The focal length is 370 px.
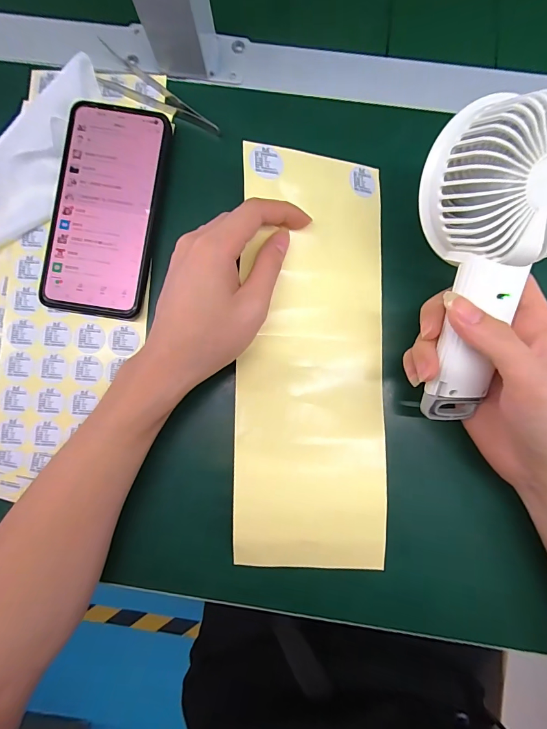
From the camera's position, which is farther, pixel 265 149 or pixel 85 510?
pixel 265 149

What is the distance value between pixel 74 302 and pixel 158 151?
13.2 centimetres

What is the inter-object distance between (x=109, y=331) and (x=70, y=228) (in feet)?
0.272

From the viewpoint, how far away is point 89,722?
964mm

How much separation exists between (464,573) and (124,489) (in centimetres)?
25.1

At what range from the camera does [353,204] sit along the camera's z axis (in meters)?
0.277

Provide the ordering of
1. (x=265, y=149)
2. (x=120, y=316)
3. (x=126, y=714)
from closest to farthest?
(x=265, y=149), (x=120, y=316), (x=126, y=714)

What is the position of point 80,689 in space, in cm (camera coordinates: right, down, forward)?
(-50.7, 85.5, 96.5)

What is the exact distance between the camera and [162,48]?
0.273 m

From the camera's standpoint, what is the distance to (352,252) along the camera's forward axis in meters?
0.281

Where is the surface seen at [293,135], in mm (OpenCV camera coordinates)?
(16, -180, 288)

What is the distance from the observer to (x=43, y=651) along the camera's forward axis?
0.232 m

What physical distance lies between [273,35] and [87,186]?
25.64 inches

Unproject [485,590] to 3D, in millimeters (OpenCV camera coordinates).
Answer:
(151, 161, 262)

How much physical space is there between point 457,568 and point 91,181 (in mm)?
401

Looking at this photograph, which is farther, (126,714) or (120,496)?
(126,714)

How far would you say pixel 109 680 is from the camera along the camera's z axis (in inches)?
39.44

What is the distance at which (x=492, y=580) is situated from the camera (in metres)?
0.262

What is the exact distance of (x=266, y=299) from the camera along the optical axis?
0.785 feet

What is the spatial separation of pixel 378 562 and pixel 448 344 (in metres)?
0.166

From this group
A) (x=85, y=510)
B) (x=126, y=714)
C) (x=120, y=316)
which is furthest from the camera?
(x=126, y=714)

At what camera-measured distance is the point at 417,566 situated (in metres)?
0.281

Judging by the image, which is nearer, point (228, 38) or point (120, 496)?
point (120, 496)
